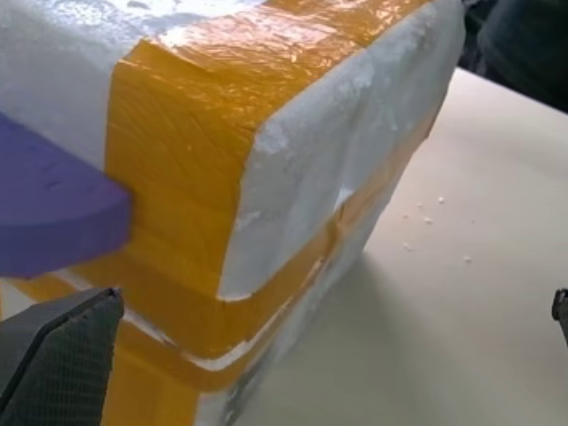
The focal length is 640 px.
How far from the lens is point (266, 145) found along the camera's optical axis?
6.46 inches

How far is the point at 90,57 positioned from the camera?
0.174 m

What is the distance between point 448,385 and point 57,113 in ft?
0.908

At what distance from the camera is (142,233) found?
7.60 inches

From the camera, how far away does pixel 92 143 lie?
186mm

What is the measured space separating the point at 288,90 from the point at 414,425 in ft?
0.759

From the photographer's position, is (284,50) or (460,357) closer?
(284,50)

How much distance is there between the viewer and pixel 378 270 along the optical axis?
0.434 m

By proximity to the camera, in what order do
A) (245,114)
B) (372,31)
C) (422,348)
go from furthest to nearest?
(422,348), (372,31), (245,114)

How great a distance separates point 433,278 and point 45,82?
0.320 meters

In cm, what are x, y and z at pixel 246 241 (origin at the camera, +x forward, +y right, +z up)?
(18.3, -1.1, -0.9)

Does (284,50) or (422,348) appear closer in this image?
(284,50)

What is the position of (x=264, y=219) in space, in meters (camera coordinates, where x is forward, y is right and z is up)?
(0.182, -0.006, -0.002)

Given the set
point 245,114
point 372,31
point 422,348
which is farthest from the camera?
point 422,348

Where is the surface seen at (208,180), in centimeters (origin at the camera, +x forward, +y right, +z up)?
(17.1, -2.0, 0.8)

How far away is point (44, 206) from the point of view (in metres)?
0.175

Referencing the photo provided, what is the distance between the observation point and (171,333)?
218 millimetres

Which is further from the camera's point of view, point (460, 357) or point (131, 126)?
point (460, 357)

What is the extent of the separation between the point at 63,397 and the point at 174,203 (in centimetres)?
10.7

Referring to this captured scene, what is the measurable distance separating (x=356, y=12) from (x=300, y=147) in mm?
87

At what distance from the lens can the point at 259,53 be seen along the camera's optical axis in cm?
19.2

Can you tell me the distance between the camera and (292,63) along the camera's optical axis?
192mm

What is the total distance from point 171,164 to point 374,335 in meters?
0.246
